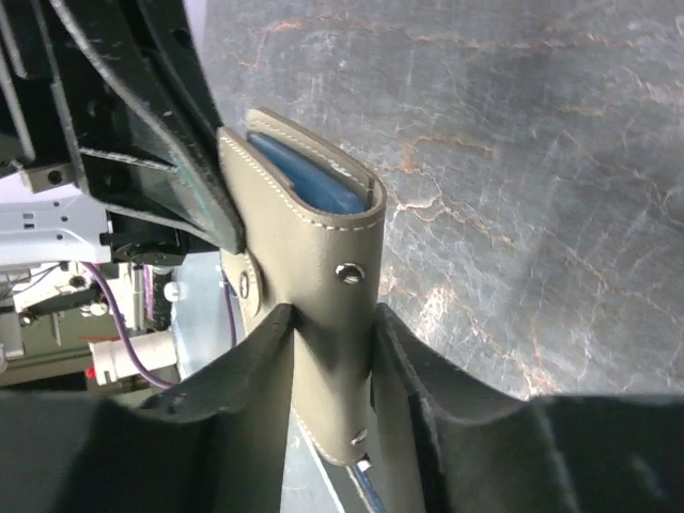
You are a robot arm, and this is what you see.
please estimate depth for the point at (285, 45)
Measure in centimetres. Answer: 41.6 cm from the camera.
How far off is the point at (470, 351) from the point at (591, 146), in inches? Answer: Close to 4.8 in.
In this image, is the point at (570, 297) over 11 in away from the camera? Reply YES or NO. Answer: NO
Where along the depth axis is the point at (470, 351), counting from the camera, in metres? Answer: Around 0.254 m.
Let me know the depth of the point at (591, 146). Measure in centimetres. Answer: Around 18.7 cm.
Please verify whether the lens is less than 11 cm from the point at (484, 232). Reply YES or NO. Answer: NO
